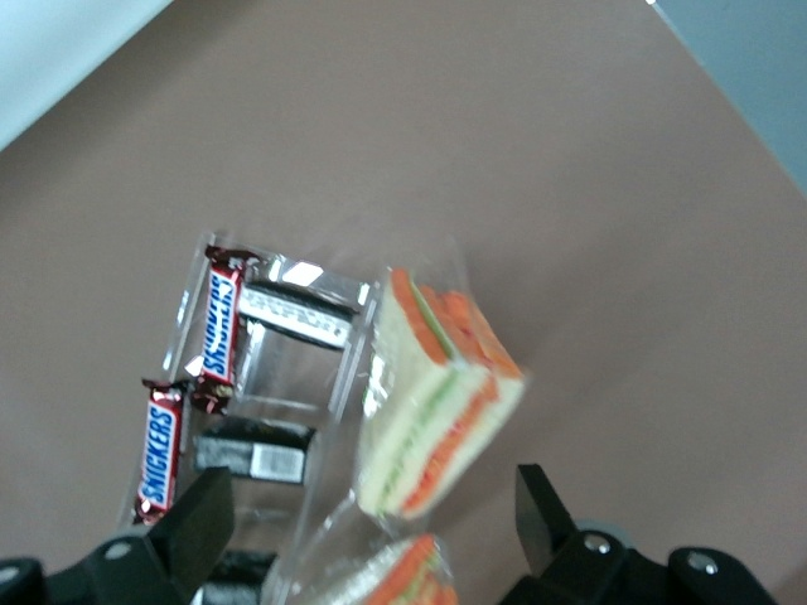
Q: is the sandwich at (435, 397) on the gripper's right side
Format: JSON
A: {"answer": true}
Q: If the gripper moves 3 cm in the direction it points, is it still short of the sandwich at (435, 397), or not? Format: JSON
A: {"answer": true}
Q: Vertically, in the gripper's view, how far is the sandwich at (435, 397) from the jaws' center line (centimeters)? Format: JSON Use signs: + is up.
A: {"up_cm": 0.4}
